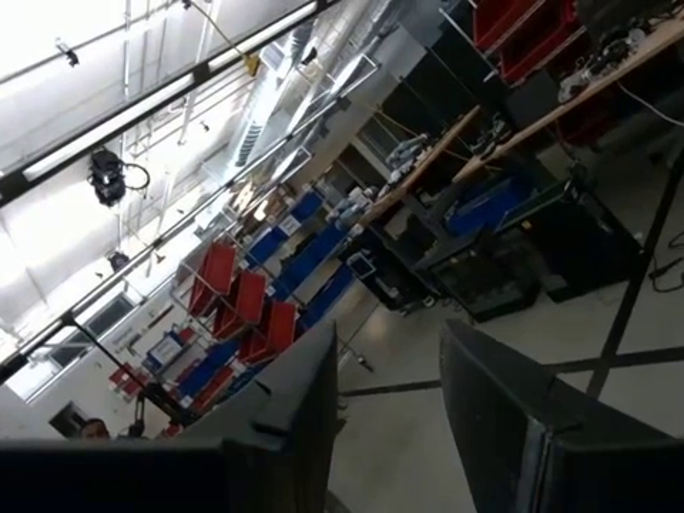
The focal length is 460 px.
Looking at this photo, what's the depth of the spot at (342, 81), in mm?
roughly 4826 millimeters
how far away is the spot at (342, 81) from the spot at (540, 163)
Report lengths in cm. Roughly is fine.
roughly 238 centimeters
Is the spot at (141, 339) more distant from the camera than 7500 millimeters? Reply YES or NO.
NO
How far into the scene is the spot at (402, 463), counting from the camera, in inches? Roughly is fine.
roughly 95 inches
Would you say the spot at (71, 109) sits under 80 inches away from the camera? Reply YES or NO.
NO
